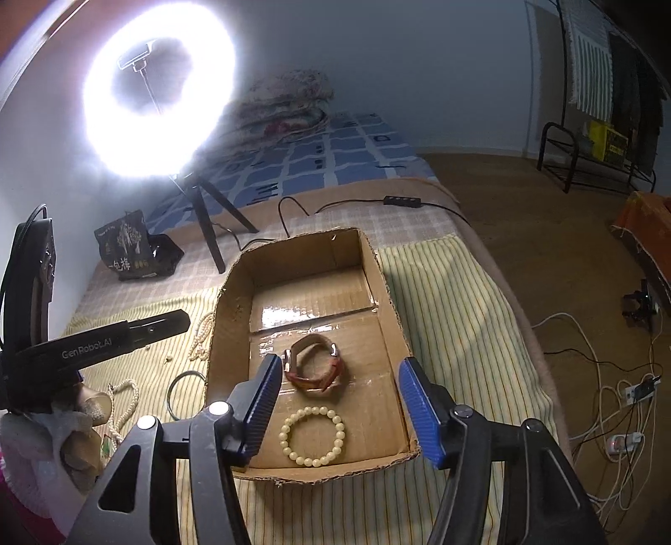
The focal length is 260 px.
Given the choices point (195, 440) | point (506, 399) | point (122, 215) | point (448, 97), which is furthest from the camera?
point (448, 97)

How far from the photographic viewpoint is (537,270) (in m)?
0.714

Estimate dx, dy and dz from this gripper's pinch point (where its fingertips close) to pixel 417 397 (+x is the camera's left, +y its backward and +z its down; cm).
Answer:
(-2.9, 3.9, 0.4)

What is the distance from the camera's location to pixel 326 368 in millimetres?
258

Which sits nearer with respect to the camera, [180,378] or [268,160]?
[180,378]

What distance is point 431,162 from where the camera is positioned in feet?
4.485

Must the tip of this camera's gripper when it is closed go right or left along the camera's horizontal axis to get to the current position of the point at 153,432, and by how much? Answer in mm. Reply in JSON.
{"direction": "left", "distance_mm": 59}

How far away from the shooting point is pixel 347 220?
43.8 centimetres

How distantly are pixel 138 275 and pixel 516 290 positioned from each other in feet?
3.421

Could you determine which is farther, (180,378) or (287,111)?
(287,111)

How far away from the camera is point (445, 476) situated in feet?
0.553

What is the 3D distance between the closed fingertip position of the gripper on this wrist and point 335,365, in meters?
0.115

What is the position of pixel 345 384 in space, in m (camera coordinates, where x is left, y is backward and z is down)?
(-0.008, -0.242, 0.091)

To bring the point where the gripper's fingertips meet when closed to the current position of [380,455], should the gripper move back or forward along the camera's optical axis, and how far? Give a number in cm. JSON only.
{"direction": "forward", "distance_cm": 6.2}

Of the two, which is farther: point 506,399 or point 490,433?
point 506,399

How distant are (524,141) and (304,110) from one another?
1.610m

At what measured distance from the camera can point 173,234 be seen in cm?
55.8

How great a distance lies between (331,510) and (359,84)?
1.718m

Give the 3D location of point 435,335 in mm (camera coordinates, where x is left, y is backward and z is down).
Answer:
(-106, -263, 48)

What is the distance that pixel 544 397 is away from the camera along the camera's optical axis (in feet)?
0.622

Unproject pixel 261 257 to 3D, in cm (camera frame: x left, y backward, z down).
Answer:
(9.9, -32.4, -4.4)

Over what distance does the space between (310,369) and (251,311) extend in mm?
119

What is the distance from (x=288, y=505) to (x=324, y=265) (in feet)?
0.947

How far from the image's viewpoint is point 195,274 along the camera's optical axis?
422 millimetres

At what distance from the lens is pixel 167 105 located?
238 mm

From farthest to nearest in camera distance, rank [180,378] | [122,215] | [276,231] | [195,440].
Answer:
[122,215] → [276,231] → [180,378] → [195,440]

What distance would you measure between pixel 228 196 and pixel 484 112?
167.5cm
